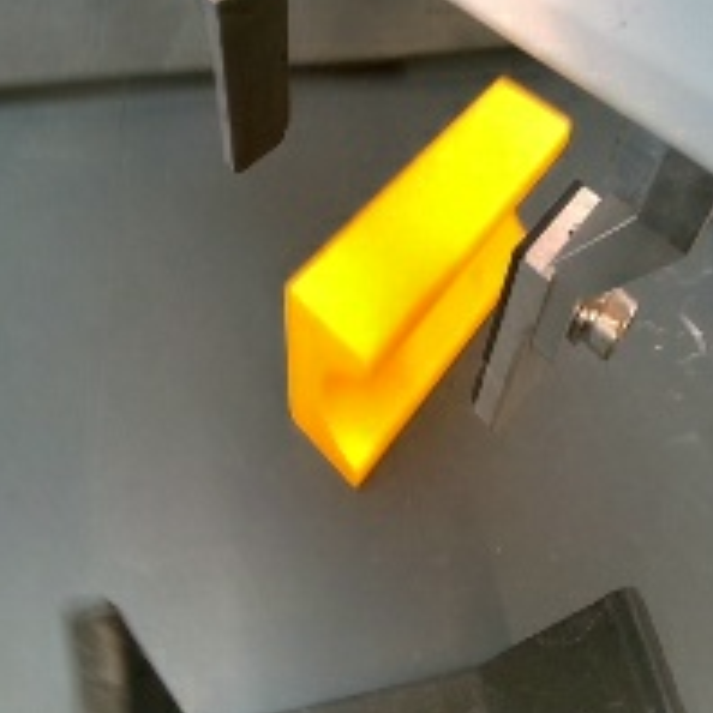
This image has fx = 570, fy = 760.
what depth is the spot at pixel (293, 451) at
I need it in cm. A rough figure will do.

17cm

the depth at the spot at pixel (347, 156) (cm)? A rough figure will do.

24cm

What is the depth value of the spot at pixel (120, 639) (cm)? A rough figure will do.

8cm

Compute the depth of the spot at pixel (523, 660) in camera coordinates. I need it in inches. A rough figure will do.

5in

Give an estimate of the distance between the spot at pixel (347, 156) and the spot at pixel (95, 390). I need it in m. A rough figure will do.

0.13m

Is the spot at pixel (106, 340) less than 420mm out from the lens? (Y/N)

Y

